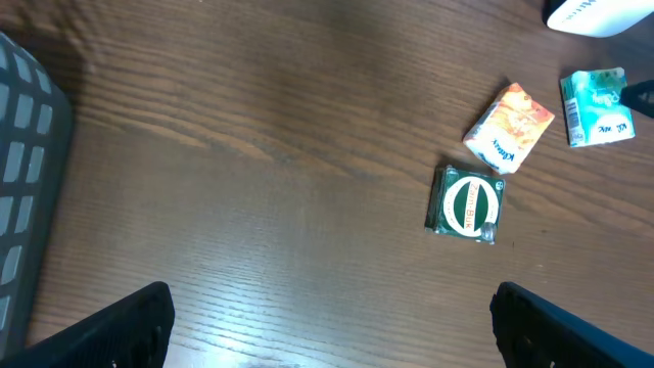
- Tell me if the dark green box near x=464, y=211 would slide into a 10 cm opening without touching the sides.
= Yes
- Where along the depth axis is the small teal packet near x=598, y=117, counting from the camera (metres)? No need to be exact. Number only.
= 0.33
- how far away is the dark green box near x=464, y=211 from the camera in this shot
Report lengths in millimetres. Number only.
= 309
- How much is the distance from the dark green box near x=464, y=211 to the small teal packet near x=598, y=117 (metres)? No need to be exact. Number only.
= 0.17
